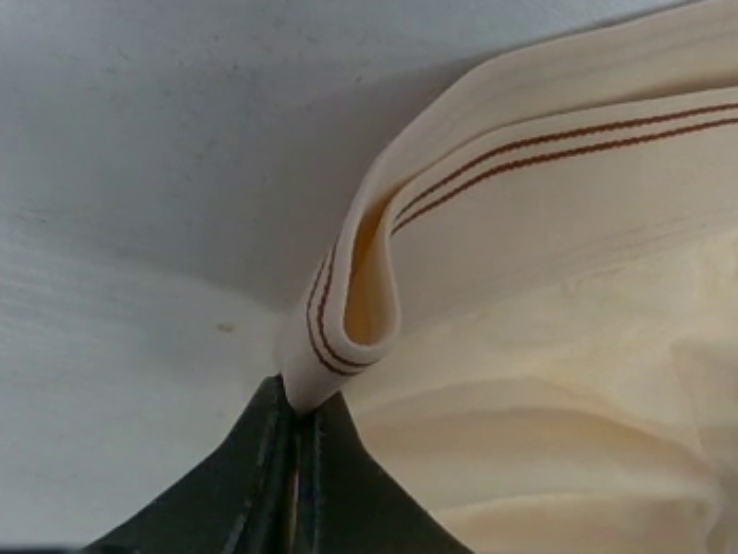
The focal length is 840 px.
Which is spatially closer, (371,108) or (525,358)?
(371,108)

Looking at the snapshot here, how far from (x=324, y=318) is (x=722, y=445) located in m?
0.133

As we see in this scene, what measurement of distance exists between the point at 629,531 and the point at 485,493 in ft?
0.177

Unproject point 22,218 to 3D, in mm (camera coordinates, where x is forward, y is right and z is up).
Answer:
(135, -57, 10)

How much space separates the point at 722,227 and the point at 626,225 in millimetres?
21

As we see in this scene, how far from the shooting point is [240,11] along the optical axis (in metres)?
0.118

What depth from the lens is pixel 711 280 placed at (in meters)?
0.181

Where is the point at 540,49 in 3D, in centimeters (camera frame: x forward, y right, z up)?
(13.3, 2.7, 3.6)

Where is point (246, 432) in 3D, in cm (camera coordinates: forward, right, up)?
(11.4, -1.7, -2.1)

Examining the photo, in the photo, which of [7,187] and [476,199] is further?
[476,199]

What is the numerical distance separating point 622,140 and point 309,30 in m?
0.060

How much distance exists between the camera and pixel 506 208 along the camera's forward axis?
15.4 centimetres

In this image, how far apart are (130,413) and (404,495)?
0.329 ft

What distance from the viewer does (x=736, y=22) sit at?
0.137m

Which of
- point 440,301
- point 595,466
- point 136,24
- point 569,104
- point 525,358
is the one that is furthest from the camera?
point 595,466

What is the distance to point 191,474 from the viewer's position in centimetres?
9.7

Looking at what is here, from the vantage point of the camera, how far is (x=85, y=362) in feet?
0.530

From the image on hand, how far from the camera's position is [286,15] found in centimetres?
12.1

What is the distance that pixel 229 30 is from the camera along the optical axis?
4.73 inches

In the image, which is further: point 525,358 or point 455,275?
point 525,358

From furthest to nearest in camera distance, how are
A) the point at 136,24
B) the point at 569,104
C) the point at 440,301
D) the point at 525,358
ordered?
the point at 525,358
the point at 440,301
the point at 569,104
the point at 136,24

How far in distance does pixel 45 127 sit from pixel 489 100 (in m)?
0.070

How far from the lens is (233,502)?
88mm
